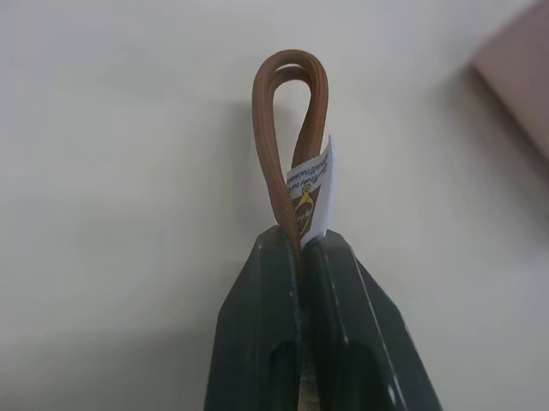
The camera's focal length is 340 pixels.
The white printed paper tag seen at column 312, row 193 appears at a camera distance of 8.8 cm.
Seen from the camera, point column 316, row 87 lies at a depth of 10.0 cm.
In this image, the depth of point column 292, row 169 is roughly 9.6 cm.
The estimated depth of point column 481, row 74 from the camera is 15.9 cm.
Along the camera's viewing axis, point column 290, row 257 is 7.0 cm out.
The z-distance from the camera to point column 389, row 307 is 6.3 cm.
